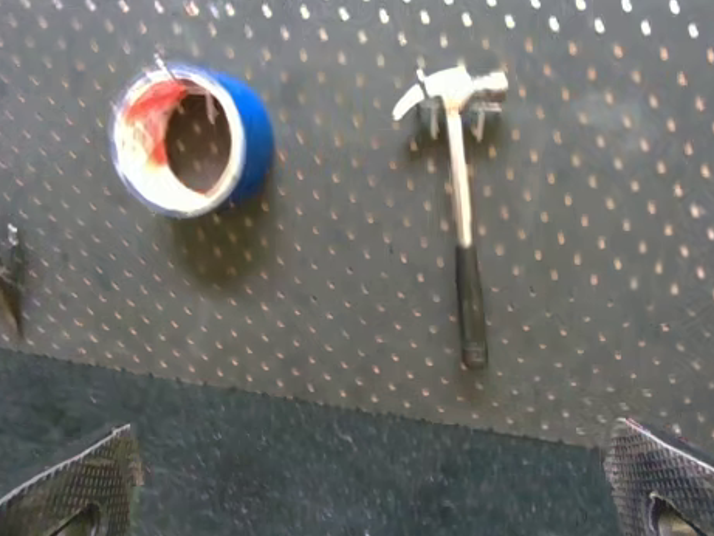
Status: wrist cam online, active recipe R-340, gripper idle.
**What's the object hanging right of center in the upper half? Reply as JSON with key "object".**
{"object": "hammer"}

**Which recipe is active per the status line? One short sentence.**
The active recipe is R-340.

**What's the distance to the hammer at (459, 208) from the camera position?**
Around 32.6 centimeters.

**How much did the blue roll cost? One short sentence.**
I can't tell its price from the photo.

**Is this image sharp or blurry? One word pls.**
Blurry

